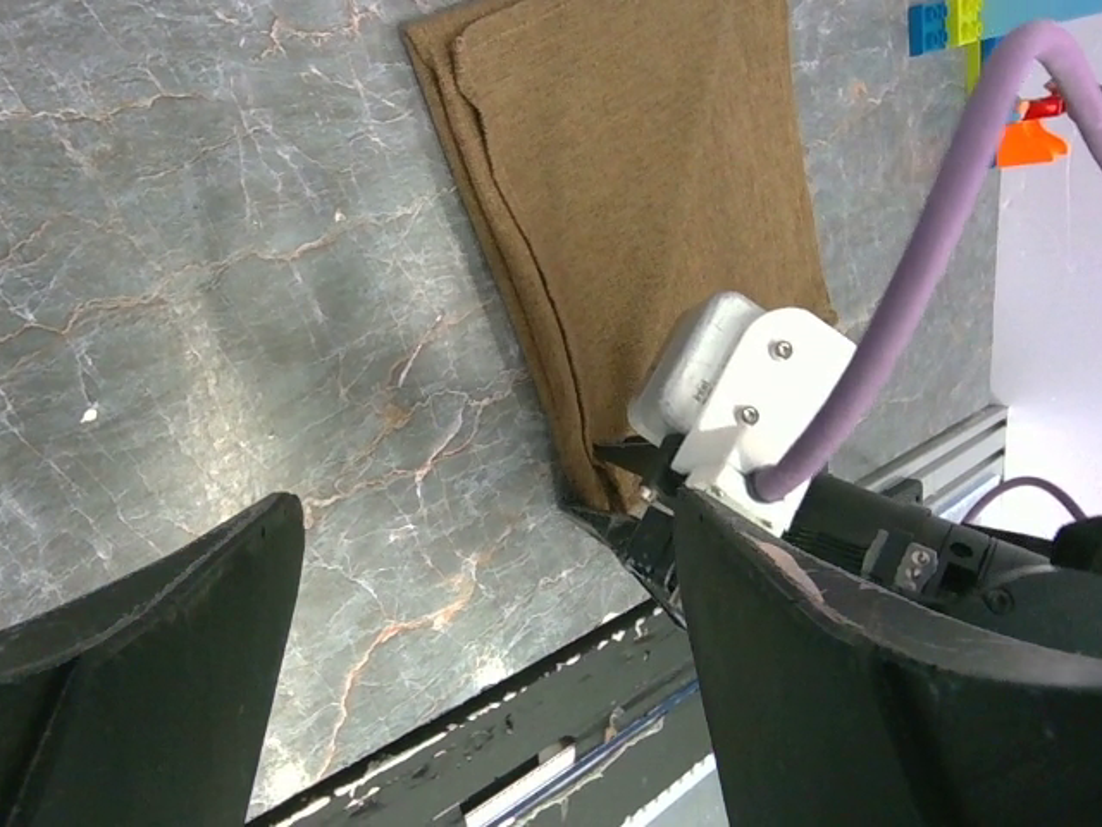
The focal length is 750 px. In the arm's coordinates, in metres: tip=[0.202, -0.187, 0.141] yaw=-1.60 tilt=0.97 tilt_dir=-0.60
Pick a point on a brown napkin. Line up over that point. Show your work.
Brown napkin: pixel (612, 104)
Spot straight below the gripper: (244, 436)
Offset right in the image ≈ 0.174 m
Offset up in the image ≈ 0.138 m
Image right, in the arm's axes = (cos(yaw), sin(yaw)) = (cos(-1.60), sin(-1.60)) = (-0.029, -1.000)
Image up, in the arm's axes = (-sin(yaw), cos(yaw)) = (1.000, -0.029)
Move = offset right × image right + offset up × image up = 0.174 × (-0.029, -1.000) + 0.138 × (1.000, -0.029) = (0.133, -0.178) m
Goal = tip + move = (0.202, -0.187) + (0.133, -0.178) = (0.335, -0.365) m
Length of the move = √(0.133² + (-0.178)²) = 0.222 m
Lined up before the move (within 0.02 m)? 0.222 ≥ 0.02, so no
